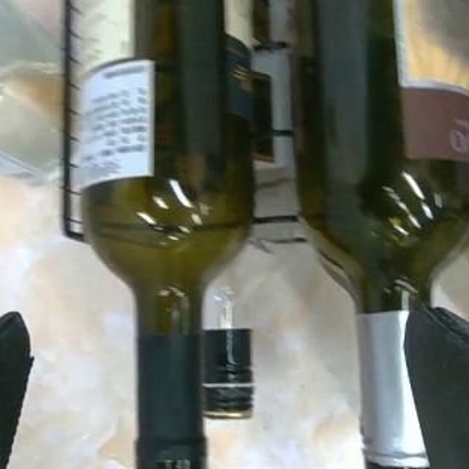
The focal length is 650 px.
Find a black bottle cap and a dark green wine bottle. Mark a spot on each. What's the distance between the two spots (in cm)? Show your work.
Black bottle cap: pixel (168, 445), depth ~ 25.0 cm
Dark green wine bottle: pixel (388, 141), depth ~ 23.7 cm
Offset in the image plane ~ 14.2 cm
Depth offset = 25.0 - 23.7 = 1.3 cm
Distance = sqrt(offset in the image plane**2 + depth offset**2) = sqrt(14.2**2 + 1.3**2) = 14.3 cm
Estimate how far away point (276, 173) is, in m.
0.376
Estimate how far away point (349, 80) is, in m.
0.245
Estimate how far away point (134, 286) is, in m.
0.262
